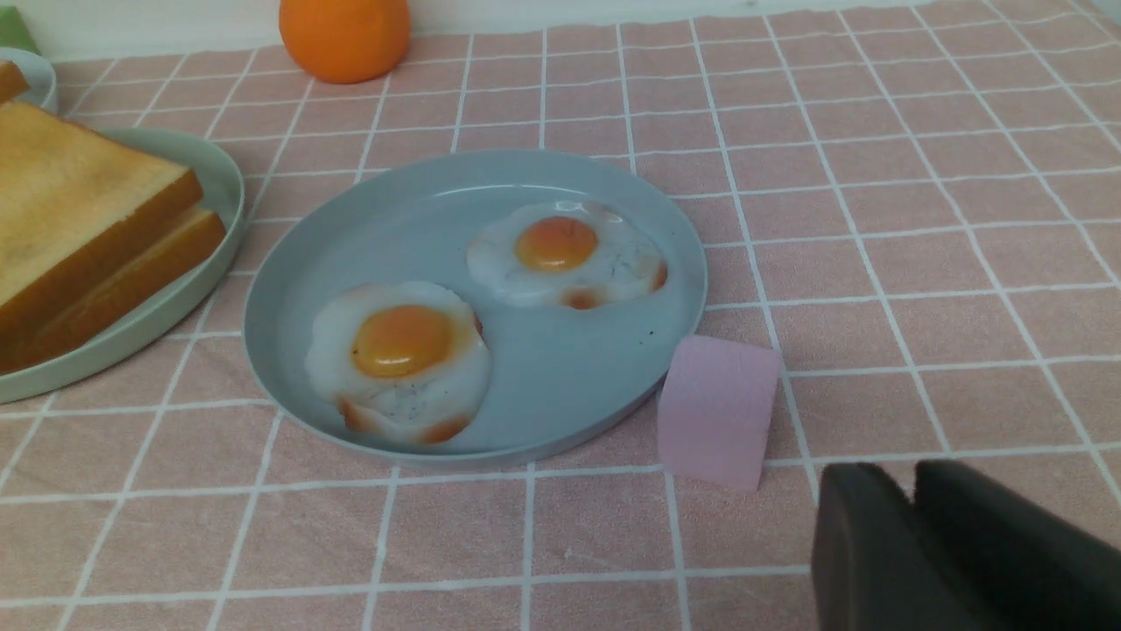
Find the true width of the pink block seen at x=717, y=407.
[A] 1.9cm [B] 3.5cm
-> B
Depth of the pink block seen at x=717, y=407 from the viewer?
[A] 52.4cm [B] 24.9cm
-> B
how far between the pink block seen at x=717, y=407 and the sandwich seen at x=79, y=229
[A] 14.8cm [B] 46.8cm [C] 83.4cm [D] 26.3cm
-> D
